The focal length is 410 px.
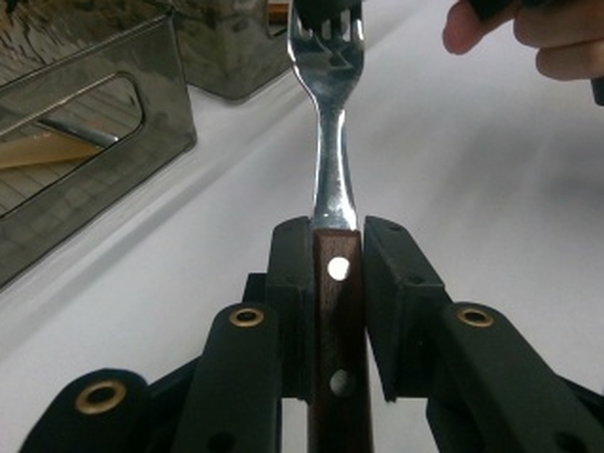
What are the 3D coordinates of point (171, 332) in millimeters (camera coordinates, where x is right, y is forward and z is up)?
(-54, 167, -43)

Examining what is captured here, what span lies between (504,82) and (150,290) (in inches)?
10.84

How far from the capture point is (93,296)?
0.583ft

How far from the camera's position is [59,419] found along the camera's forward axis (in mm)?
49

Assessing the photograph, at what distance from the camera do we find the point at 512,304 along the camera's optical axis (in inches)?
7.01

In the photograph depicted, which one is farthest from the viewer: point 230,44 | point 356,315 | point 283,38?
point 283,38

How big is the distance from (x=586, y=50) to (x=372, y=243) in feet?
0.516

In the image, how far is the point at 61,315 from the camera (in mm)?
172

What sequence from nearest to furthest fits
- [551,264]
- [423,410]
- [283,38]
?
[423,410], [551,264], [283,38]

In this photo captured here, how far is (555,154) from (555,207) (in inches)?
1.82

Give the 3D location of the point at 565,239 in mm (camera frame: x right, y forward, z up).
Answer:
(129, 202, -6)

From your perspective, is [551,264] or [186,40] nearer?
[551,264]

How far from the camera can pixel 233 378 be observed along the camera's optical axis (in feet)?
0.177

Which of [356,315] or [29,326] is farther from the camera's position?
[29,326]

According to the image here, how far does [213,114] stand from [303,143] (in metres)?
0.066

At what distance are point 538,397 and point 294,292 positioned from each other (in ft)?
0.130

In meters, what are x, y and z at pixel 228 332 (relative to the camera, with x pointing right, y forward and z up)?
(-0.011, 0.063, -0.016)

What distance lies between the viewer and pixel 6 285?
0.590 ft

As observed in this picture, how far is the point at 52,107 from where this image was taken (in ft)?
0.530

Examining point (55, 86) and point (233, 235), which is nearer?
point (55, 86)

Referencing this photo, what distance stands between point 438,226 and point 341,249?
12.9 centimetres

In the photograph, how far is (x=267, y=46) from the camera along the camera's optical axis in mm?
270

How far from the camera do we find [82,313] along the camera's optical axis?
17.2 cm
